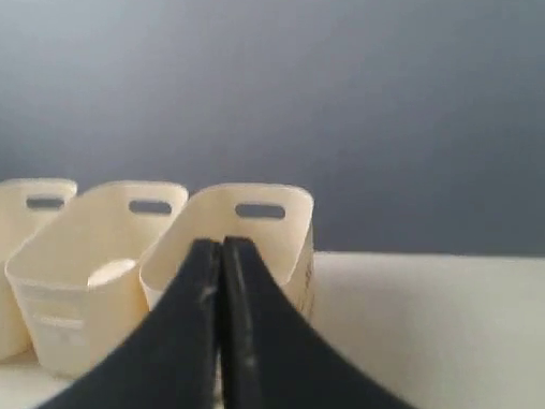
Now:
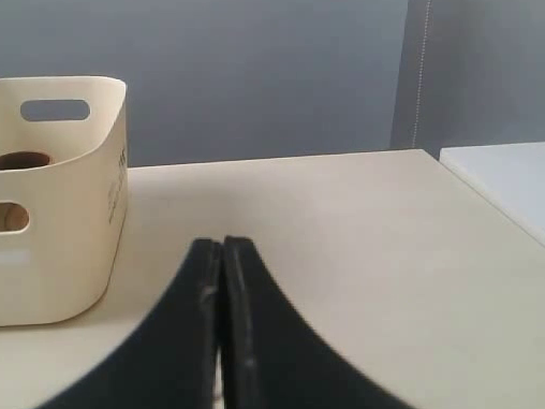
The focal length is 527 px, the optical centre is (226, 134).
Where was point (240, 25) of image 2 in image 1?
[431, 112]
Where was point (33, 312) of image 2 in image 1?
hidden
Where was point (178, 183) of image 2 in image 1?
[360, 274]
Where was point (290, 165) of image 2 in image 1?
[469, 268]
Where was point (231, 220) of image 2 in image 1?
[403, 323]
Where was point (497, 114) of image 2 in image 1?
out of view
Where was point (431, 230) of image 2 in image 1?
out of view
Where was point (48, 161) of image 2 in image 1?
hidden
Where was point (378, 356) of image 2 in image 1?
out of view
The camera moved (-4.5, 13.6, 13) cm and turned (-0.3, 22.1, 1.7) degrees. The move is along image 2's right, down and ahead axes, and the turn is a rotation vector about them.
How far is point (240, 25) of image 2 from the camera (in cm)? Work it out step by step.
Match in image 1: (431, 112)
Lens distortion: small
With the camera's turn undone = (431, 112) rotated by (0.3, -22.1, -1.7) degrees = (218, 108)
Disparity in y = 108 - 25 = 83 px
Pixels from centre = 108 - 134 = -26 px
Depth = (focal length * move down - pixels from centre * move ahead) / disparity = (527 * 13.6 - (-26) * 13) / 83 = (7167.2 - (-338)) / 83 = 7505.2 / 83 = 90.4 cm
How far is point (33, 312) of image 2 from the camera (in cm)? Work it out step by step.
Match in image 1: hidden, so can't triangulate
Depth by eye: about 41.7 cm
